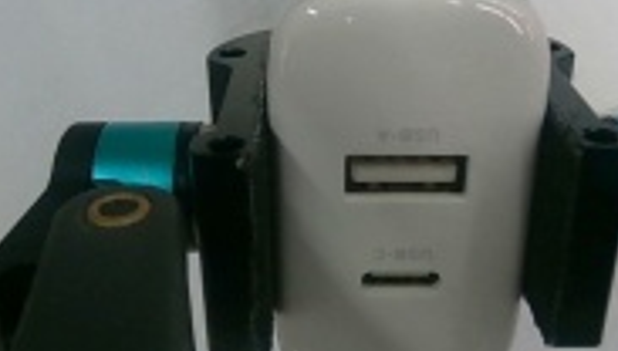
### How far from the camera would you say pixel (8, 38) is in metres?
around 0.240 metres

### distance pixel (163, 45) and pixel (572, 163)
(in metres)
around 0.177 metres

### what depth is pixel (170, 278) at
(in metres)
around 0.063 metres

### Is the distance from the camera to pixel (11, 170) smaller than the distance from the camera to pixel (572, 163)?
no

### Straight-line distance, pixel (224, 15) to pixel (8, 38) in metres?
around 0.073 metres

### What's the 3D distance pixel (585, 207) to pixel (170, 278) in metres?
around 0.043 metres

